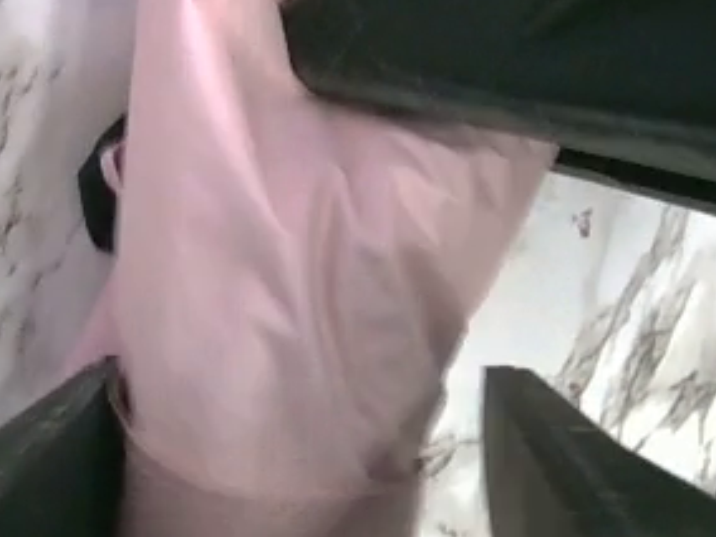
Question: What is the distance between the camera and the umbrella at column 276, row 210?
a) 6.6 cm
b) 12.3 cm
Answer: b)

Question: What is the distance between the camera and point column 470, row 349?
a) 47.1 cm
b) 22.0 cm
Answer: b)

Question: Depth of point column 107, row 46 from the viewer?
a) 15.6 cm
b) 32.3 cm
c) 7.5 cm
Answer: a)

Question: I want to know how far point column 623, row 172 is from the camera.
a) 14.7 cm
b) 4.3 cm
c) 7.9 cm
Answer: a)

